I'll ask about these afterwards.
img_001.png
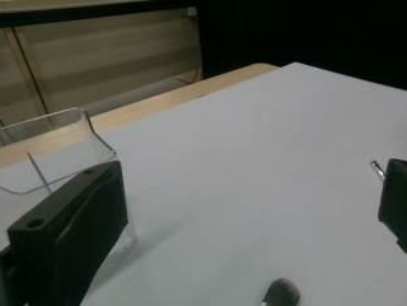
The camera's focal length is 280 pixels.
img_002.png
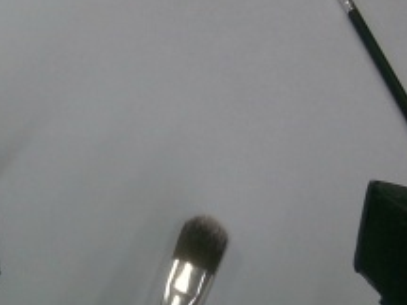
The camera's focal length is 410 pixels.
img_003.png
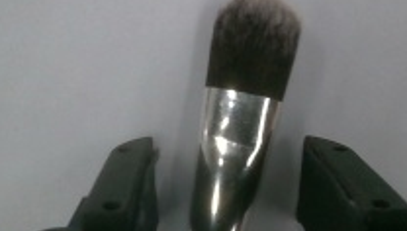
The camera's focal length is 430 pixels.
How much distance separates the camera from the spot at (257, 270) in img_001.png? Around 20 cm.
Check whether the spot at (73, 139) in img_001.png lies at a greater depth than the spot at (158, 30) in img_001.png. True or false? False.
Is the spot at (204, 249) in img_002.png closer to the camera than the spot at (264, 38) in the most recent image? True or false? False.
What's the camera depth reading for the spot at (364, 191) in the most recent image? Around 7 cm.
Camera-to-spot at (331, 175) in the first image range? Around 29 cm.
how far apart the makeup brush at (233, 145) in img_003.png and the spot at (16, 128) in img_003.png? Around 6 cm.
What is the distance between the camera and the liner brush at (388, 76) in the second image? Around 25 cm.
